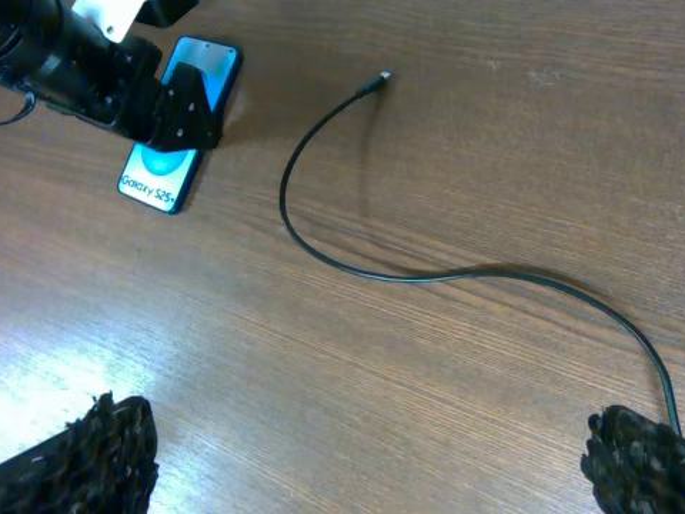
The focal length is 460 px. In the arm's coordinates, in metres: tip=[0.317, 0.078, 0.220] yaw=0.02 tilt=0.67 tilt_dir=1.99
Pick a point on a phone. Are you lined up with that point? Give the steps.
Phone: pixel (157, 177)
Where the gripper would land if lowered vertically: (481, 366)
Error right in the image ≈ -0.276 m
Error up in the image ≈ 0.158 m
Image right, in the arm's axes = (cos(yaw), sin(yaw)) = (cos(0.02), sin(0.02)) = (1.000, 0.020)
Image up, in the arm's axes = (-sin(yaw), cos(yaw)) = (-0.020, 1.000)
Move = error right × image right + error up × image up = -0.276 × (1.000, 0.020) + 0.158 × (-0.020, 1.000) = (-0.279, 0.152) m
Goal = tip + move = (0.317, 0.078) + (-0.279, 0.152) = (0.038, 0.230) m
Length of the move = √((-0.279)² + 0.152²) = 0.318 m
Lined up (within 0.02 m)? 0.318 ≥ 0.02, so no
